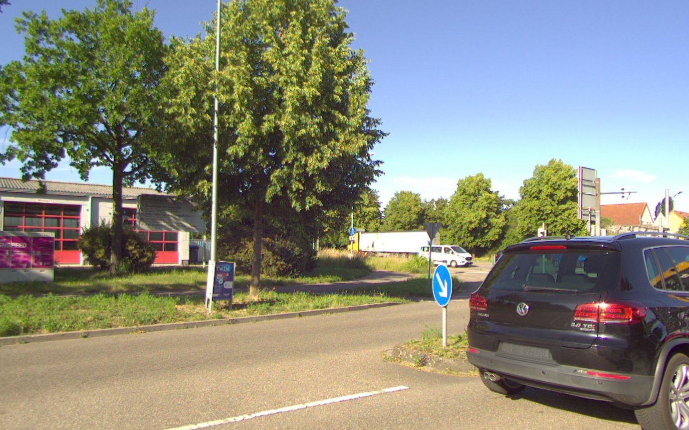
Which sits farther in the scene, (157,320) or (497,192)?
(497,192)

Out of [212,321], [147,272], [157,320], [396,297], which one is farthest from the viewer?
[147,272]

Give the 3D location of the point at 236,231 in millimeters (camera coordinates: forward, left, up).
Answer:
(22791, 5102, -776)

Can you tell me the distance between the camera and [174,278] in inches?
694

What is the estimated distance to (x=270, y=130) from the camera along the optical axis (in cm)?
1261

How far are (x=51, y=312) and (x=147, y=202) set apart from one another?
43.1 ft

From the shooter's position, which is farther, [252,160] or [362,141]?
[252,160]

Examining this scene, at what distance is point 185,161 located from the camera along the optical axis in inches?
478

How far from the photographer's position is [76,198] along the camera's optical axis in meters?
27.9

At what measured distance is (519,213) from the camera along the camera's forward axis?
211ft

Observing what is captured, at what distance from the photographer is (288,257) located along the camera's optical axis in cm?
2202

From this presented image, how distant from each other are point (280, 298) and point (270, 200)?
2.80 metres

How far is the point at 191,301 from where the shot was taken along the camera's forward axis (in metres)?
12.2

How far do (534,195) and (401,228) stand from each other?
57.9 feet

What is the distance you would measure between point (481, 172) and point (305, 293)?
6230 cm

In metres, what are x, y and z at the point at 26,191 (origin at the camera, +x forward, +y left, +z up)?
(26.34, 17.88, 1.28)

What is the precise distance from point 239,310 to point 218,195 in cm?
320

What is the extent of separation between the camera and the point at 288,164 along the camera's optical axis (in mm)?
12658

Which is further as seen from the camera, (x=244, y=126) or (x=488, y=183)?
(x=488, y=183)

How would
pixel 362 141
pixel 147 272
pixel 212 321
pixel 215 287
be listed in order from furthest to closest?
pixel 147 272 > pixel 362 141 > pixel 215 287 > pixel 212 321

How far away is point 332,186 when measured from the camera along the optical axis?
542 inches

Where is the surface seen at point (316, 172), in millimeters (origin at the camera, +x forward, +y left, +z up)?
(12294, 729, 1015)

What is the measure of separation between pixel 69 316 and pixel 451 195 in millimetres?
68200
